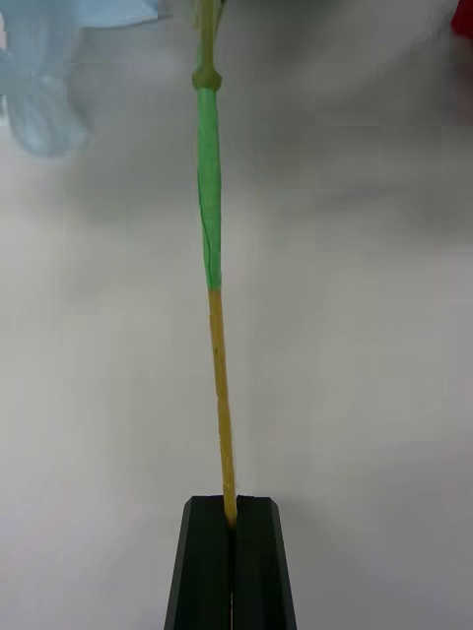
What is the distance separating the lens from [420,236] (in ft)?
0.414

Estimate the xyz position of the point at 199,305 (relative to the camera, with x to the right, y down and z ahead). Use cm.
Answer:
(-1.1, -0.3, 12.8)

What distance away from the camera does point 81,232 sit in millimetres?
132

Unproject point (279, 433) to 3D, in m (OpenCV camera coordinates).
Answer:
(0.014, 0.038, 0.124)

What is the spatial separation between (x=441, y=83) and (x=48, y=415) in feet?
0.571

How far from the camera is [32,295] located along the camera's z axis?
13.2 cm

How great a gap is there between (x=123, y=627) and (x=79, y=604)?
0.63 inches

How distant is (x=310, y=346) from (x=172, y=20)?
0.126 meters

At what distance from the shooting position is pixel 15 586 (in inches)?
4.89

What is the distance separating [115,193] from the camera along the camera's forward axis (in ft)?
0.436

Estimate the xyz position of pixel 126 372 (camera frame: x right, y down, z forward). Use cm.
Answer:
(-3.6, 1.9, 12.8)

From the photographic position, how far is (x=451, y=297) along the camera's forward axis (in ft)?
0.407

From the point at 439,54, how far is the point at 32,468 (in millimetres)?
196

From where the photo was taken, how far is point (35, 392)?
0.423ft

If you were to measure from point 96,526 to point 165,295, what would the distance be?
7.8 cm

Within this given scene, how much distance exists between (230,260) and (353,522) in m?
0.092

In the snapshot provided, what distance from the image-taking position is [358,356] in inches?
4.88

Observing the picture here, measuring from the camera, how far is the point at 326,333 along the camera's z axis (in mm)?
125
